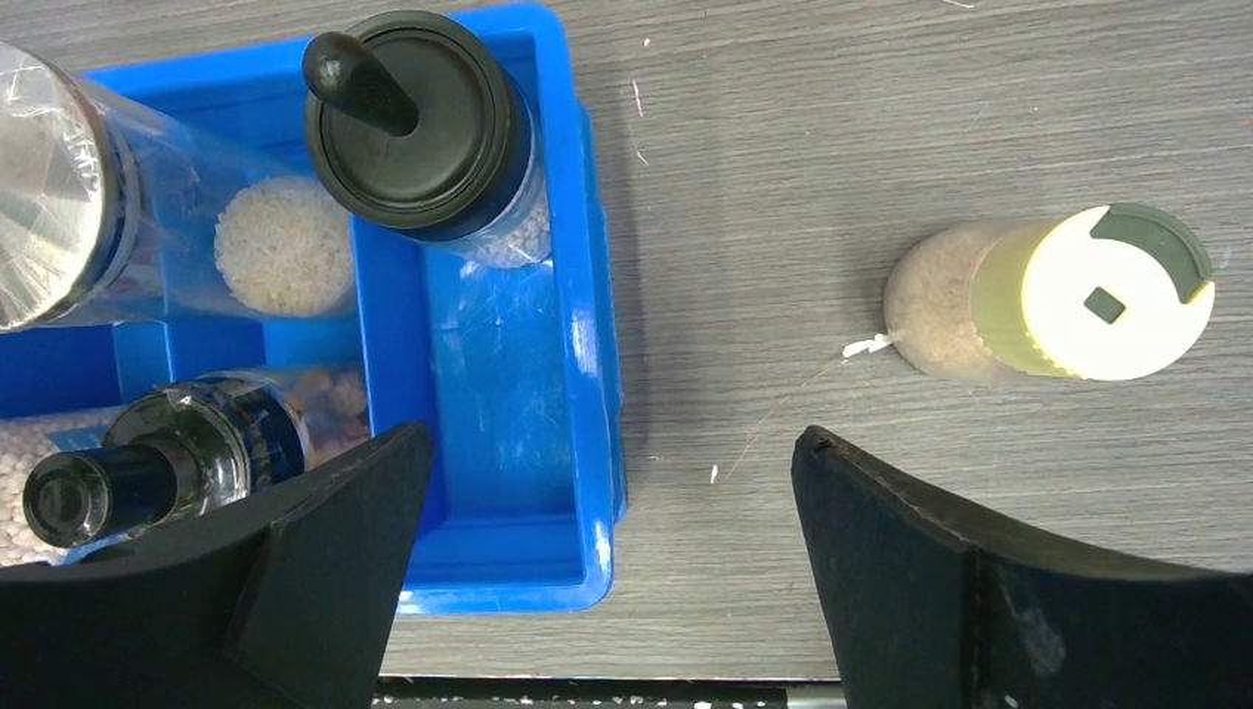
[request] Please work out how wide the beige-lidded jar is.
[reply] 0.042 metres
[request] What's the biggest dimension of the beige-lidded jar?
[reply] 0.111 metres
